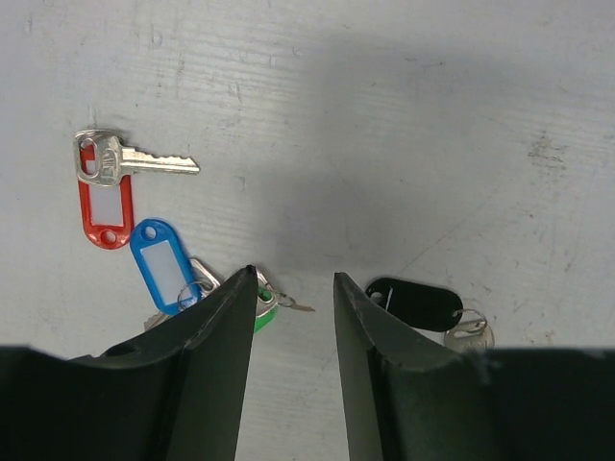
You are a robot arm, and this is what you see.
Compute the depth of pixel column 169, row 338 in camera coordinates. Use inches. about 3.2 inches
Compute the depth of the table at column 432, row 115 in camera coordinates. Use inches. about 6.2 inches
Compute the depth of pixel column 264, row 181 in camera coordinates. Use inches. about 6.7 inches
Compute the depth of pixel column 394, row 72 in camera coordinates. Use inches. about 6.0 inches
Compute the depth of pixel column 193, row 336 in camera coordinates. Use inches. about 3.3 inches
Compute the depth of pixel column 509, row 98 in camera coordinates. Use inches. about 6.0 inches
